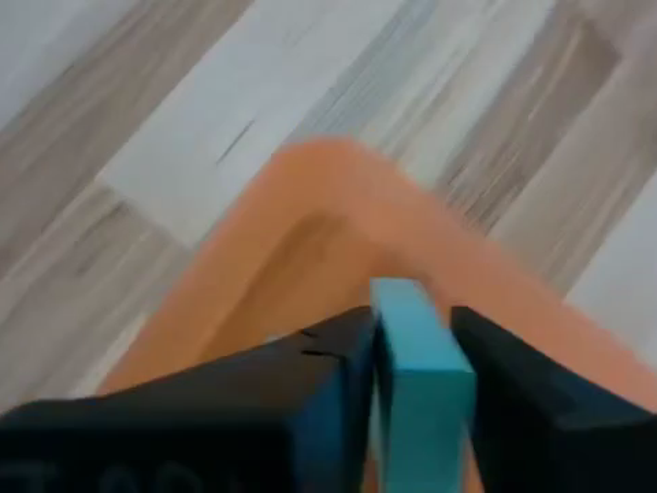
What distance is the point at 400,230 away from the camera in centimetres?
18.4

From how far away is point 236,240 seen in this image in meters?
0.180

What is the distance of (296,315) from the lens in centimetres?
18.0

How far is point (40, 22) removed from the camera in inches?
6.99

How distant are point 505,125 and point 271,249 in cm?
11.4

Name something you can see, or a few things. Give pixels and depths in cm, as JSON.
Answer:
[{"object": "teal block", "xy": [414, 377], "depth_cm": 7.1}]

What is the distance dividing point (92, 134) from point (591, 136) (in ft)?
0.686

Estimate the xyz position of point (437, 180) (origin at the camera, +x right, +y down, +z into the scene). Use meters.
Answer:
(0.047, -0.028, 0.185)

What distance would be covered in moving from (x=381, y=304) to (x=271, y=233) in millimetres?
87

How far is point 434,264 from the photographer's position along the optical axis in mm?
184

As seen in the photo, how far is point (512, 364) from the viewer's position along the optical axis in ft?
0.232

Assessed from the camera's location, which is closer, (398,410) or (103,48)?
(398,410)

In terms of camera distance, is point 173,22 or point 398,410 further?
point 173,22

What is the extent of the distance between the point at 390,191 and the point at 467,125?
4.5 centimetres

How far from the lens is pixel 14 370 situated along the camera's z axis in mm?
174

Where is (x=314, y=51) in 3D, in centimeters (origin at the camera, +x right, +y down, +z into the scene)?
(-0.5, -8.0, 18.3)

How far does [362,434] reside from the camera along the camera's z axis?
0.077 meters

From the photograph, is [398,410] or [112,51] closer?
[398,410]
